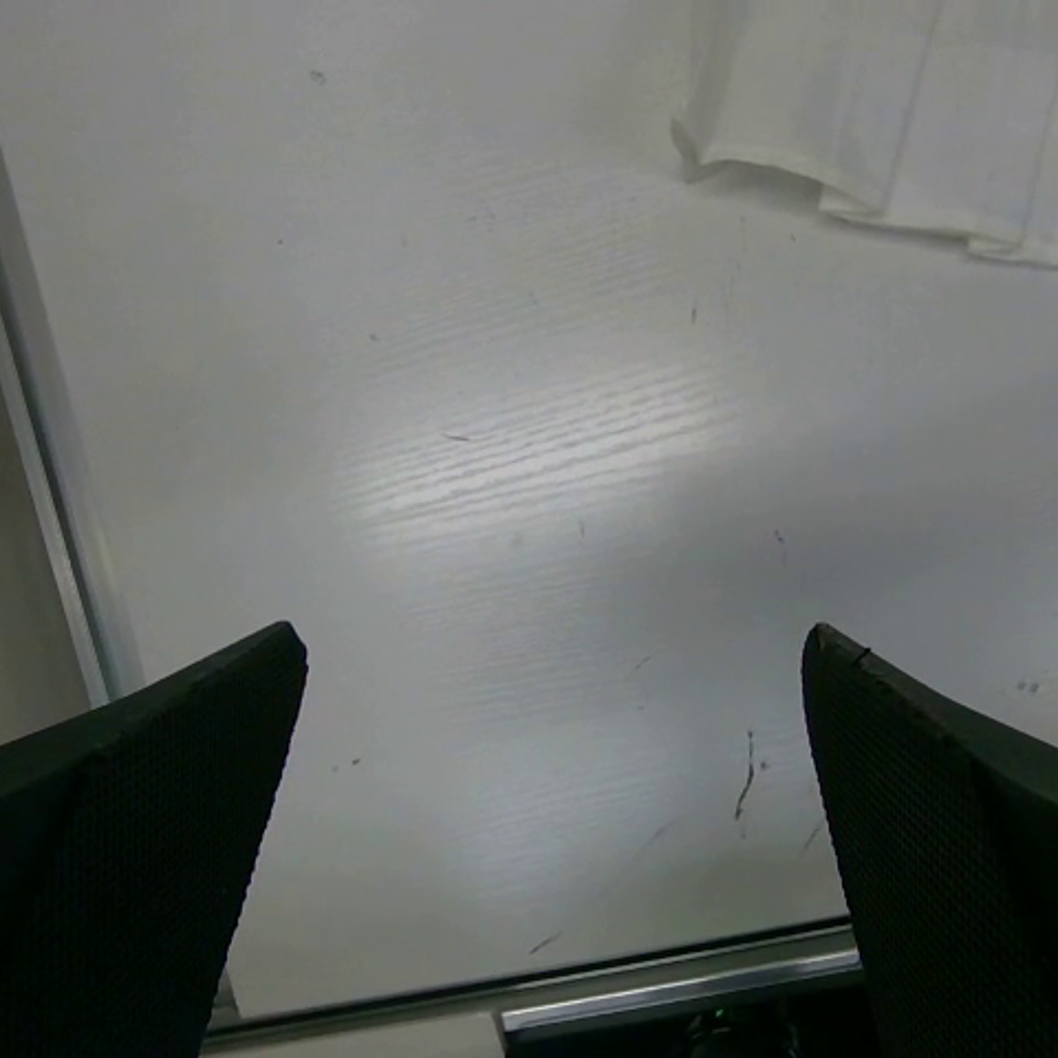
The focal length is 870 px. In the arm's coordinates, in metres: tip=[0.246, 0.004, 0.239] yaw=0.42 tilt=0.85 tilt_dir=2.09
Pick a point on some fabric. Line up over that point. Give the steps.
Fabric: at (1034, 131)
Where the gripper would land: (628, 557)
Gap right in the image ≈ 0.161 m
Gap up in the image ≈ 0.172 m
Image right, in the arm's axes = (cos(yaw), sin(yaw)) = (cos(0.42), sin(0.42)) = (0.913, 0.408)
Image up, in the arm's axes = (-sin(yaw), cos(yaw)) = (-0.408, 0.913)
Move = gap right × image right + gap up × image up = 0.161 × (0.913, 0.408) + 0.172 × (-0.408, 0.913) = (0.077, 0.223) m
New position = tip + move = (0.246, 0.004) + (0.077, 0.223) = (0.323, 0.227) m
Length of the move = √(0.077² + 0.223²) = 0.236 m
Lined up before moving (within 0.02 m)? 0.236 ≥ 0.02, so no
